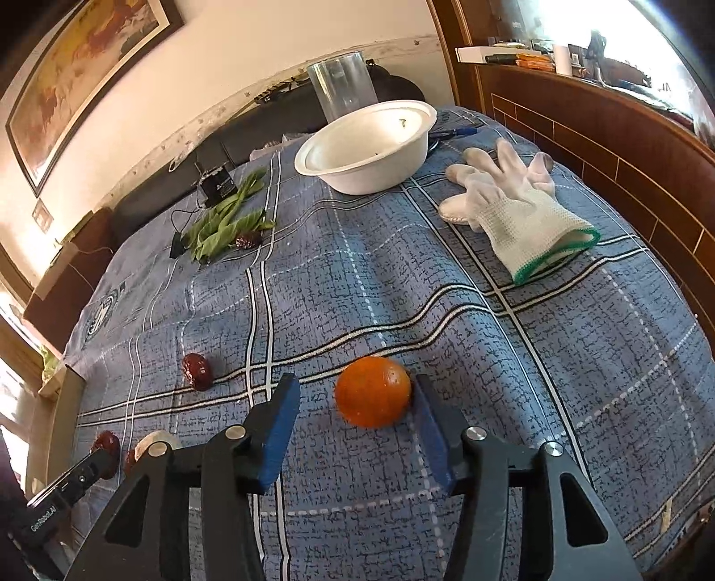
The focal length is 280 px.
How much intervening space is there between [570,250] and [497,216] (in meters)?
0.053

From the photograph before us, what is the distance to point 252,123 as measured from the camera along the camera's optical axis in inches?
37.94

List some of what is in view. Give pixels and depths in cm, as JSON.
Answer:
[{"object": "bowl", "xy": [313, 154], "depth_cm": 26.2}]

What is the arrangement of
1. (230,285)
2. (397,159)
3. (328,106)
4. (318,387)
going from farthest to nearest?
(328,106) > (230,285) > (397,159) > (318,387)

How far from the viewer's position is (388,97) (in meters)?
0.887

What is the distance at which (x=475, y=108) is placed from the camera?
794 mm

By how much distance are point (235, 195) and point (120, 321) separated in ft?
0.823

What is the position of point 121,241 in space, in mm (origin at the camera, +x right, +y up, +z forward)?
(-1448, 420, 1217)

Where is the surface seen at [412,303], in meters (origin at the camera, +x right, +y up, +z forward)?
(0.034, 0.003, 0.154)

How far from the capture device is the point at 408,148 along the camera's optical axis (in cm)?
19.5

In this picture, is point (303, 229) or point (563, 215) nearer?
point (563, 215)

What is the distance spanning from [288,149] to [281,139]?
2.362 feet

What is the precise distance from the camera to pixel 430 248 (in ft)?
0.537

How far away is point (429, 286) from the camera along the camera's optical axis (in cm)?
14.6

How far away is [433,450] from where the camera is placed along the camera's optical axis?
3.13 inches

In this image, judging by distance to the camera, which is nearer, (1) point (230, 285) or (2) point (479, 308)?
(2) point (479, 308)

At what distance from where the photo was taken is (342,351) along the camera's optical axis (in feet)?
0.490

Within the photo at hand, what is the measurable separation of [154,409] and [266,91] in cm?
142.9
